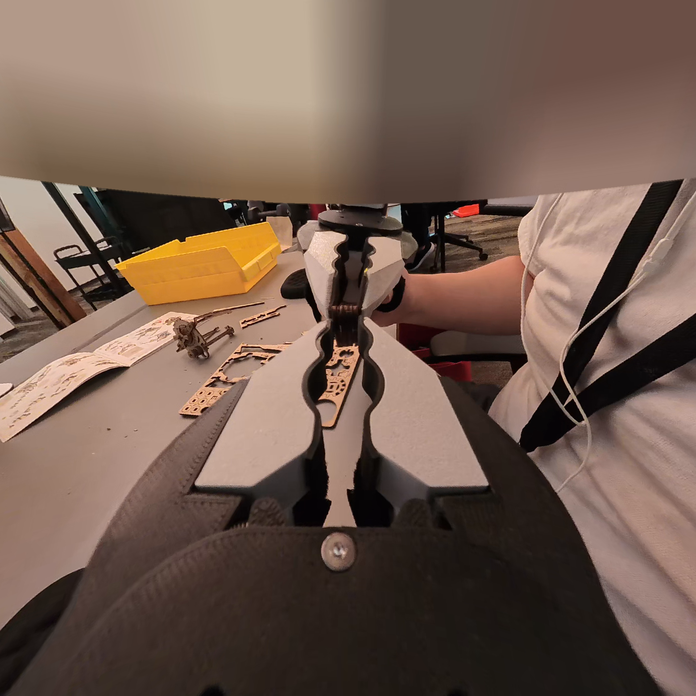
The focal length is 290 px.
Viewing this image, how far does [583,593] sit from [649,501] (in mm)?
144

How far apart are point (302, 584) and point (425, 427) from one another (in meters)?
0.045

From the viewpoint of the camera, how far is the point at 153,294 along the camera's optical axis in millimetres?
659

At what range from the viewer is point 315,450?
0.073 metres

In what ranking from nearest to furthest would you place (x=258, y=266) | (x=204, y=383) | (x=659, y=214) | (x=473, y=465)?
(x=473, y=465), (x=659, y=214), (x=204, y=383), (x=258, y=266)

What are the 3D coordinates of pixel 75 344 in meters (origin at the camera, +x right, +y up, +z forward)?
(-0.527, 0.006, 0.566)

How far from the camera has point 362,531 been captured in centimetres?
5.3

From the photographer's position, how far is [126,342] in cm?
51.8

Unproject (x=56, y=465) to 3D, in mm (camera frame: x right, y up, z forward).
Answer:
(-292, -118, 292)

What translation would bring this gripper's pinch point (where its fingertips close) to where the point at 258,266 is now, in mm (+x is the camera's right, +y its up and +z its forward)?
(-196, 164, 489)

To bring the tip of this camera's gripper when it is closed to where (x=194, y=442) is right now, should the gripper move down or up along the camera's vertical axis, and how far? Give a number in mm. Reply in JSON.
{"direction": "down", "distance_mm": 38}

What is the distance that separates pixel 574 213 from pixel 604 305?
84 millimetres

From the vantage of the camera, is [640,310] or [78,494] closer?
[640,310]

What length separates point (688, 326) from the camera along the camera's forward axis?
0.122 metres

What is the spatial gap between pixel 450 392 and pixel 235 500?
64mm

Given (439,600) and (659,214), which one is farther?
(659,214)

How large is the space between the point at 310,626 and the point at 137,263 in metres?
0.746

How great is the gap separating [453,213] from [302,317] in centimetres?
359.3

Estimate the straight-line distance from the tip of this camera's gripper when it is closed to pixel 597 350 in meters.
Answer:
0.149

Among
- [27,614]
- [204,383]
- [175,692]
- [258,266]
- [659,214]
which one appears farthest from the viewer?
[258,266]

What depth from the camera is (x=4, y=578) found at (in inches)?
8.10

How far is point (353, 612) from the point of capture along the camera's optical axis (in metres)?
0.043

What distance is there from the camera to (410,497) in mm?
66

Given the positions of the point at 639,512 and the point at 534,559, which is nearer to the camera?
the point at 534,559

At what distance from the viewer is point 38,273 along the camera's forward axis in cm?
237.7

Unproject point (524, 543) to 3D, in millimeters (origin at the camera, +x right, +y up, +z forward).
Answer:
(33, -36, 54)

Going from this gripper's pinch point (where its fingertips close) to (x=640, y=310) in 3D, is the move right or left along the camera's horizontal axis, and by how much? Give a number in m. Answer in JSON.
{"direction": "right", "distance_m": 0.146}
